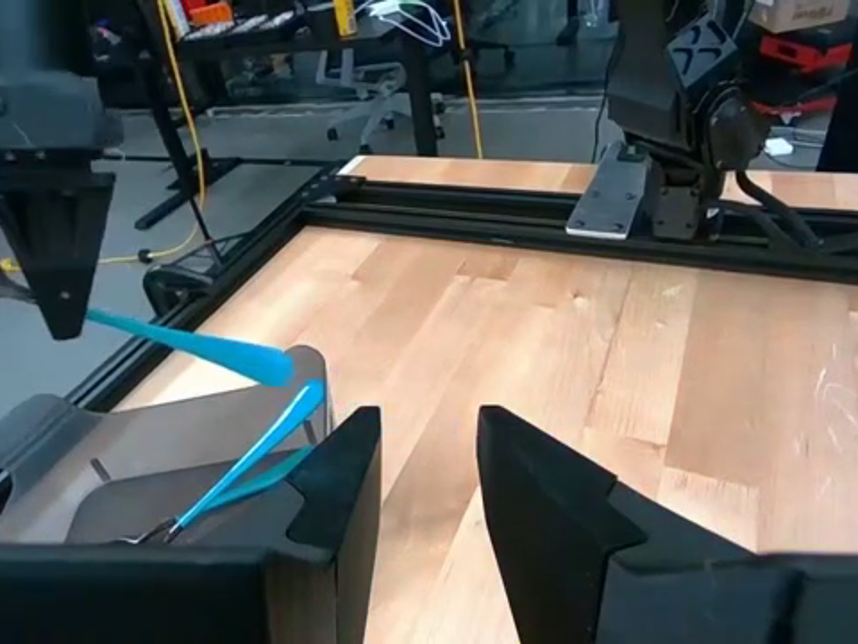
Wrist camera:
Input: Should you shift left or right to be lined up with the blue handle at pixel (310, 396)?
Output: Left
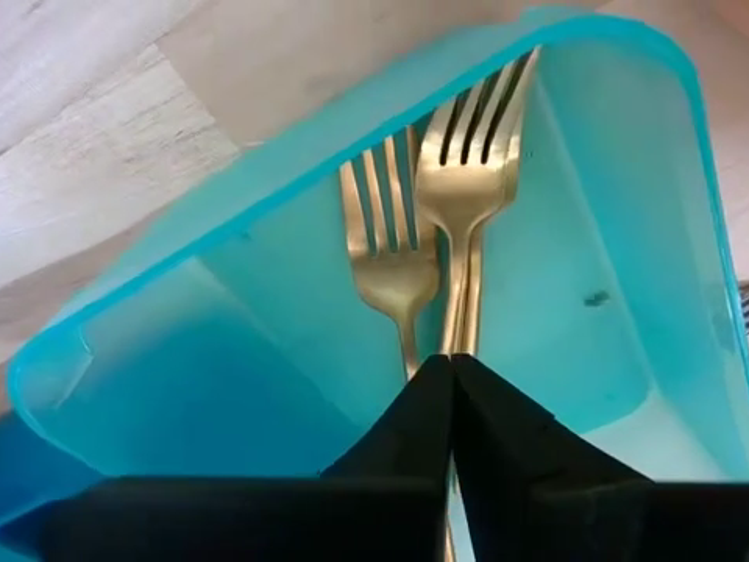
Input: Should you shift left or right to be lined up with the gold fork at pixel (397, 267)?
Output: Left
